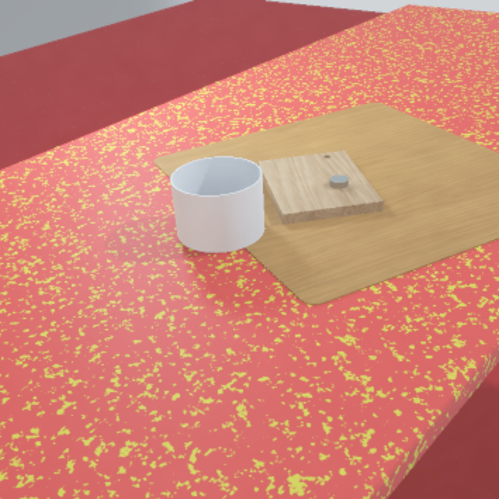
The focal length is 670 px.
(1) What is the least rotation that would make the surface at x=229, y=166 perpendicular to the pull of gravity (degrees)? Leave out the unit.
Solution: 90
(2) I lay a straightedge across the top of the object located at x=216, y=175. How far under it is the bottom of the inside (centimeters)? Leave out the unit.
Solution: 7
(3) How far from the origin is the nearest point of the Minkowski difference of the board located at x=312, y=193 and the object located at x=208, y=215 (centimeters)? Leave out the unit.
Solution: 2
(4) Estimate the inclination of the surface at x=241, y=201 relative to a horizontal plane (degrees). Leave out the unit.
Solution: 90
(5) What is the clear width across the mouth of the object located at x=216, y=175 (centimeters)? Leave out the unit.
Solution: 10
